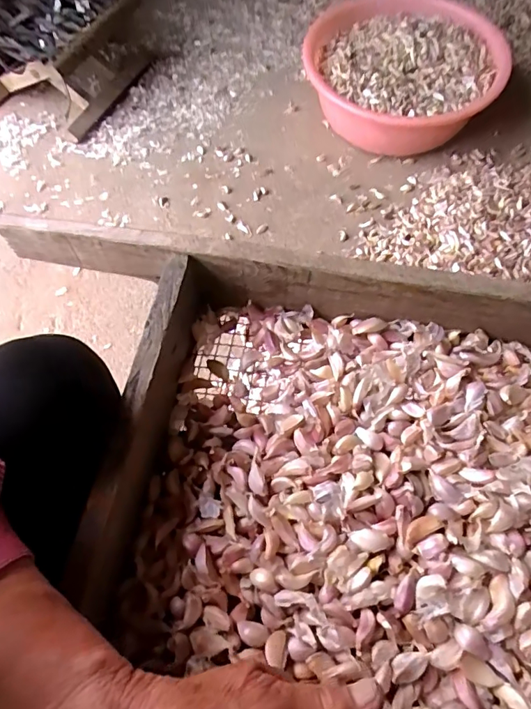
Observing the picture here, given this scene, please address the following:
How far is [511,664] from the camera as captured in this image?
278 millimetres

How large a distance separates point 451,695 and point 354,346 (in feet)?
0.788

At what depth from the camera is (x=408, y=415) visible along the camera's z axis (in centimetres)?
36.5

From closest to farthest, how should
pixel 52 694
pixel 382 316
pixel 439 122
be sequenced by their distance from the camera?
1. pixel 52 694
2. pixel 382 316
3. pixel 439 122

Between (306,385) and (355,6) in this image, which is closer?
(306,385)

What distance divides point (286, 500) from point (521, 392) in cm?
19.6

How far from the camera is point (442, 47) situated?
918 mm

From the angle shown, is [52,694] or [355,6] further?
[355,6]

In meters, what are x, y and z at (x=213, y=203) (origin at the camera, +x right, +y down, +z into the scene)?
(-0.099, -0.288, 0.924)

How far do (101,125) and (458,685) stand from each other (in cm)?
104.6

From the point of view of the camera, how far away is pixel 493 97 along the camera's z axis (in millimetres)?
851

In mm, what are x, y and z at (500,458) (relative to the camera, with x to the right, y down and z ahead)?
(166, 73, 339)

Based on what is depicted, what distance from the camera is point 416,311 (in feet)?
1.290

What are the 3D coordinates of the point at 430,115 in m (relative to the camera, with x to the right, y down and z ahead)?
(0.288, -0.417, 0.846)

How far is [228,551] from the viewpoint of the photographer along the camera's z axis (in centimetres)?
32.4

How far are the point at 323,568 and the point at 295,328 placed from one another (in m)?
0.193

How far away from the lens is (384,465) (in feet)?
1.140

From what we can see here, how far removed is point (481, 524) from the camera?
31.7 centimetres

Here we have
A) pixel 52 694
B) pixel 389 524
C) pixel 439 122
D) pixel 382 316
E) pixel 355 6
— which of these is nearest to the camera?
pixel 52 694

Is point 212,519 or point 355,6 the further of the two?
point 355,6

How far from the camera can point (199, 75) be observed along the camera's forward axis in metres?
1.096

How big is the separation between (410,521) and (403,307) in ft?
0.545

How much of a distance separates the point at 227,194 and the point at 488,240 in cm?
47.2
